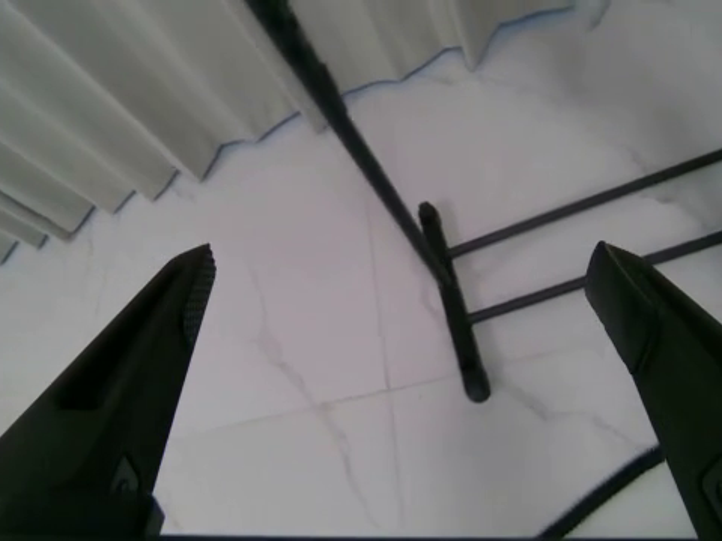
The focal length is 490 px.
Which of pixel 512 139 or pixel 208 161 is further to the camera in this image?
pixel 208 161

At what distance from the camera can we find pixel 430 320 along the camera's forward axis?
891mm

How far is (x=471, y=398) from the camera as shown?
0.781 meters

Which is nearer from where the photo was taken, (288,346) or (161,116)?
(288,346)

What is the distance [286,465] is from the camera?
0.870 m

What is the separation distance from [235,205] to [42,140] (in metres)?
0.528

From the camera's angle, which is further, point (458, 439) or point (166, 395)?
point (458, 439)

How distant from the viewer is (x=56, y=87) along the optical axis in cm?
115.4

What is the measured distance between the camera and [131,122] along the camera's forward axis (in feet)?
4.023

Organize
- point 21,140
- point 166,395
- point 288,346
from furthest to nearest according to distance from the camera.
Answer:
point 21,140, point 288,346, point 166,395

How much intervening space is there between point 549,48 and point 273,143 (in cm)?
73.2

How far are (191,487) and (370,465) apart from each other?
1.203 ft

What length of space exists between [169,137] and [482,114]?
0.809m

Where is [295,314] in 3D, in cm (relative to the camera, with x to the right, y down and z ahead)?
(-13.6, 9.3, 102.6)

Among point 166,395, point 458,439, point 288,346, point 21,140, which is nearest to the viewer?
point 166,395

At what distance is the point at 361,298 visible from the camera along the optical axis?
0.979 meters

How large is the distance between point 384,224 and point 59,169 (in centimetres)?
93.9

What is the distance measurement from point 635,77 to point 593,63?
0.099m

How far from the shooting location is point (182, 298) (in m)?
0.188

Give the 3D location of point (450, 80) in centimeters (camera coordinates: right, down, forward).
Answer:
(21.9, -46.5, 119.4)

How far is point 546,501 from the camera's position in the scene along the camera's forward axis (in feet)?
2.240

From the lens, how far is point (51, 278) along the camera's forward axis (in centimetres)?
147.4

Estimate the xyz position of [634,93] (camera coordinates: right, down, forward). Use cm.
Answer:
(53.6, -34.7, 95.3)
